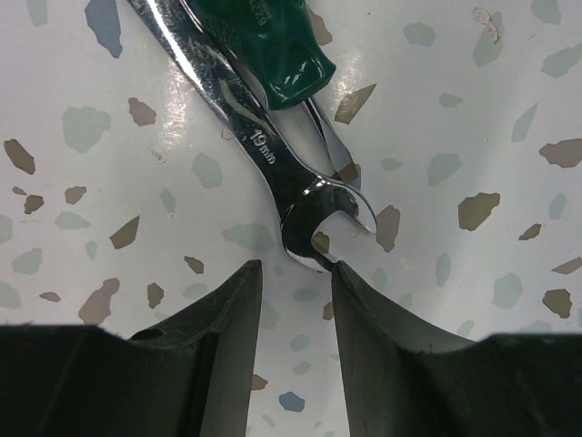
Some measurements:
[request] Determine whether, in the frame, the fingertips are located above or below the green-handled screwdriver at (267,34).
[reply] Below.
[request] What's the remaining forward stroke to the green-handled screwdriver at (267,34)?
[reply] 28 mm.
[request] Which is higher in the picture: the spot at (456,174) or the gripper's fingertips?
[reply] The spot at (456,174).
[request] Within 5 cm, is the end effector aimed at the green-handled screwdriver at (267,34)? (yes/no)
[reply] No.
